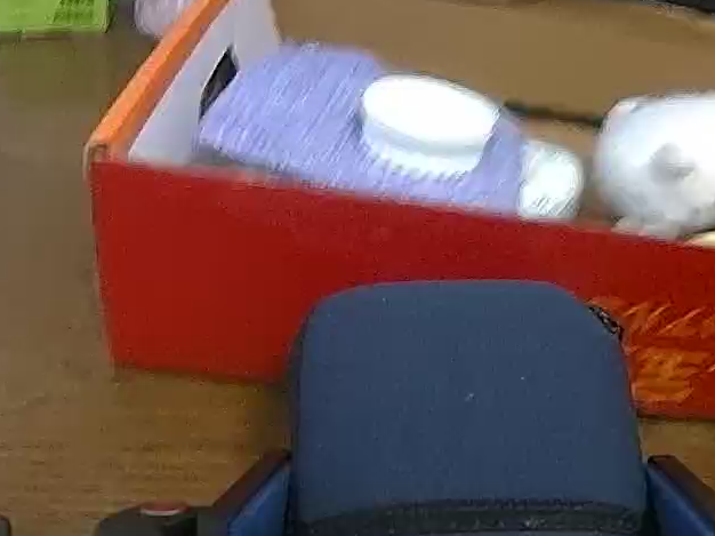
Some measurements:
Can you confirm whether the white bottle cap at column 428, row 125 is narrower than 24mm? Format: JSON
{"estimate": false}

Which way, left or right, should the box at column 213, row 264 be dragged across the image to reach the white bottle cap at column 428, row 125? Format: JSON
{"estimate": "right"}

In the image, going from the box at column 213, row 264 to the white bottle cap at column 428, row 125, is the direction up or down? Format: JSON
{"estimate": "up"}

